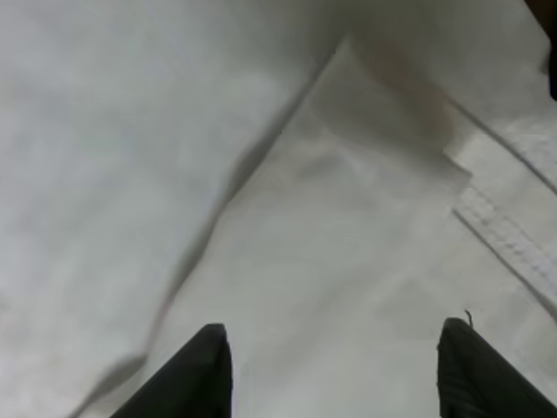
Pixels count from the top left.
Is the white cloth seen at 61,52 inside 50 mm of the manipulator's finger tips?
No
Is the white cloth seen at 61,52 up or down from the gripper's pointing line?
Up
